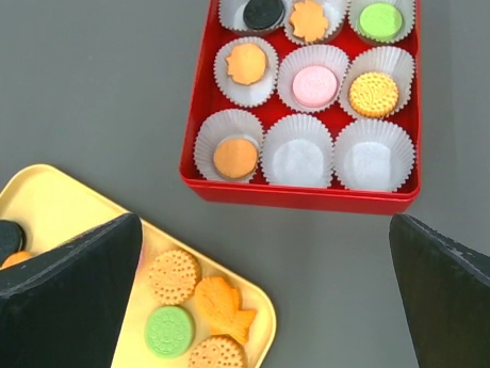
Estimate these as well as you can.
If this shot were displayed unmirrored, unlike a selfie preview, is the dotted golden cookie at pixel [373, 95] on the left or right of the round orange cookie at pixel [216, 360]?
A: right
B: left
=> A: right
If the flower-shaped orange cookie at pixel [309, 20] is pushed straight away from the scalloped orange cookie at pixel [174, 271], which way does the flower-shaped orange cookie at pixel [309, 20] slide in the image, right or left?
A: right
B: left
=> A: right
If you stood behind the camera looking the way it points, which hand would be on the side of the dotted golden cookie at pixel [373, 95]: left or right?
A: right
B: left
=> A: right
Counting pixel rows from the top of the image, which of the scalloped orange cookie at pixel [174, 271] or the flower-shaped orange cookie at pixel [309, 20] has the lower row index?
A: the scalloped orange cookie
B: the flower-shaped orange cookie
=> B: the flower-shaped orange cookie
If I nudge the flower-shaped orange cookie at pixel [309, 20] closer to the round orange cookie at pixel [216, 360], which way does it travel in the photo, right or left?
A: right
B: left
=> B: left
